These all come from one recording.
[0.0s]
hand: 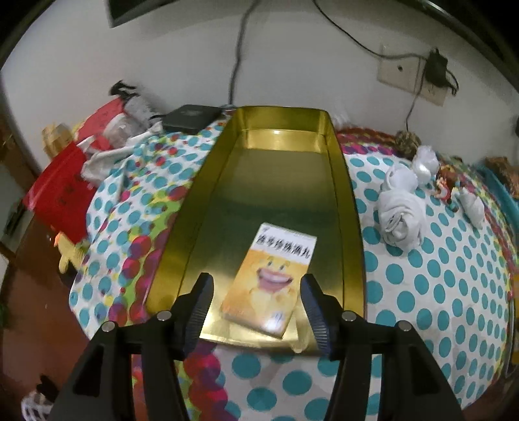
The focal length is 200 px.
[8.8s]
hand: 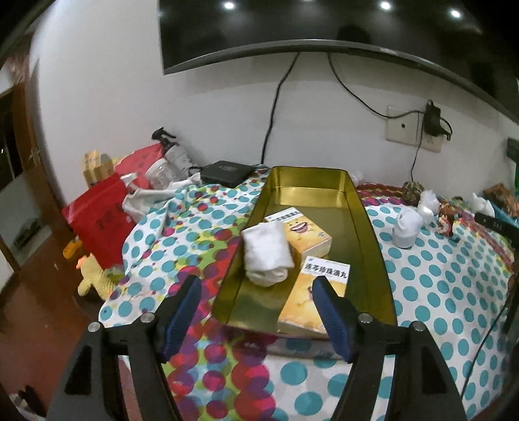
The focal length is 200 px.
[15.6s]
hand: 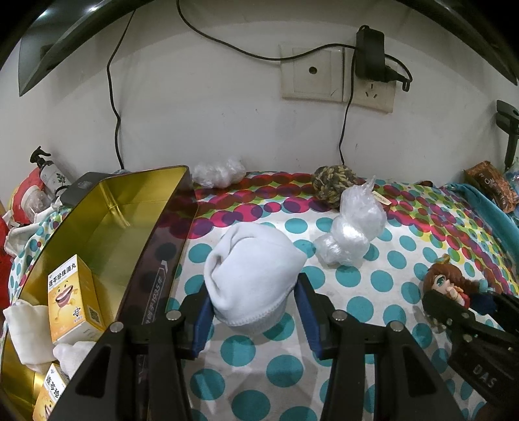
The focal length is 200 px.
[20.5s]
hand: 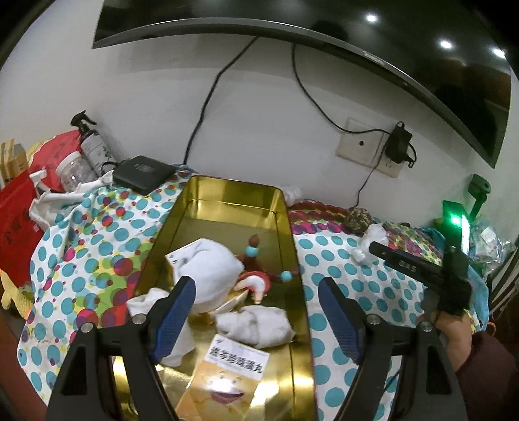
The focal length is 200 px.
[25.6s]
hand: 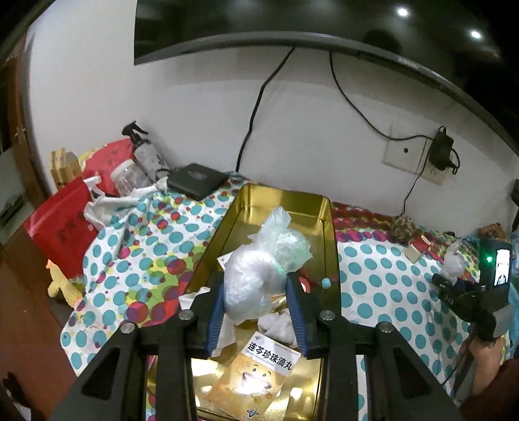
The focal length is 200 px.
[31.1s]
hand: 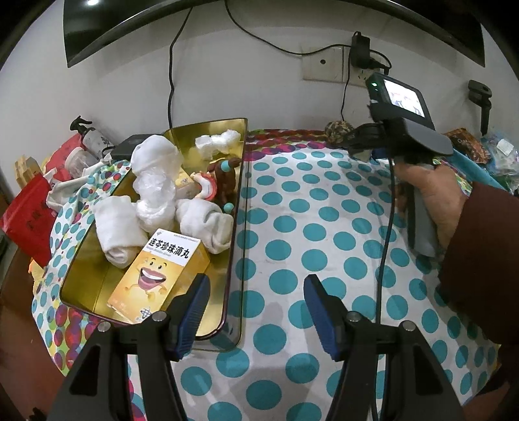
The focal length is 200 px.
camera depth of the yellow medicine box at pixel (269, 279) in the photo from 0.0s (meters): 0.148
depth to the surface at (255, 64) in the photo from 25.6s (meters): 0.295
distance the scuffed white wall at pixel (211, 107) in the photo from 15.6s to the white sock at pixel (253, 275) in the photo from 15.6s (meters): 0.259
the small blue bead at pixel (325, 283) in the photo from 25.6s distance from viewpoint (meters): 0.192
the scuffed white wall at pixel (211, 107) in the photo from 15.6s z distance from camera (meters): 0.252
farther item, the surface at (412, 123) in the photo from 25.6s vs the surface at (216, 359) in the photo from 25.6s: surface at (412, 123) in the photo from 25.6s
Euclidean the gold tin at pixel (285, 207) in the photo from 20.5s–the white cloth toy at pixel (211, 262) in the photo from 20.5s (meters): 0.162
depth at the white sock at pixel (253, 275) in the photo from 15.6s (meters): 0.097
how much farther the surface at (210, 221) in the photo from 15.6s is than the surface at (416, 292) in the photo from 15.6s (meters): 0.091
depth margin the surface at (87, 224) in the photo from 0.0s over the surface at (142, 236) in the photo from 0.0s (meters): 0.055
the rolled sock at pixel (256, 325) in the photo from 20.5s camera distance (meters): 0.159
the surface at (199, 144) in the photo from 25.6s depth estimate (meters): 0.444
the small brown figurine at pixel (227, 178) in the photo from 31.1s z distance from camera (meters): 0.204
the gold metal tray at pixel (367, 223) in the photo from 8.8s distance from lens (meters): 0.234
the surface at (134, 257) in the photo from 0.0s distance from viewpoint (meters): 0.208
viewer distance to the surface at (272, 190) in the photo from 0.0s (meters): 0.251
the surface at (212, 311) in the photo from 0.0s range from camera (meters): 0.167
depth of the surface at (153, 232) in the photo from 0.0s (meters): 0.228
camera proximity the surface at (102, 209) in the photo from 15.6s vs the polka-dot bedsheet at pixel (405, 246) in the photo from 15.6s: polka-dot bedsheet at pixel (405, 246) in the photo from 15.6s
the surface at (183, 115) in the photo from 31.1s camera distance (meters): 0.399
